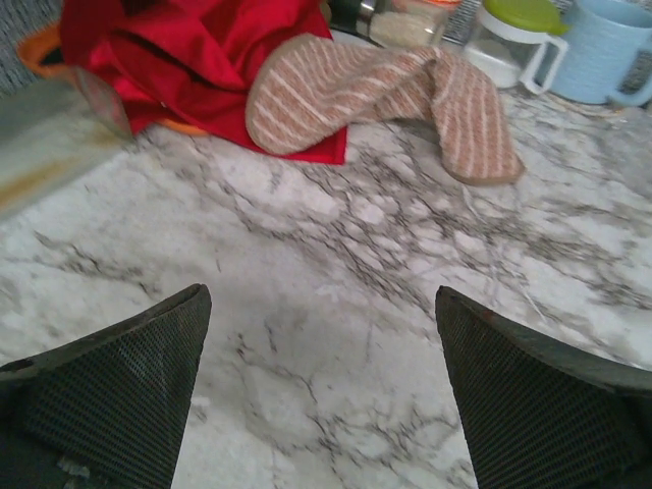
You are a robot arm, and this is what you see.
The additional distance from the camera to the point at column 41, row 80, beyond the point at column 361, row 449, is 6 centimeters.
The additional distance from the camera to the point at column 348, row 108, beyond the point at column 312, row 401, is 7 centimeters.
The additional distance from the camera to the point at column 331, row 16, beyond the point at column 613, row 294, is 15 centimeters.
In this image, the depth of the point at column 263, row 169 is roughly 34 centimeters.
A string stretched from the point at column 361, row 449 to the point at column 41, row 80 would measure 33 centimeters.
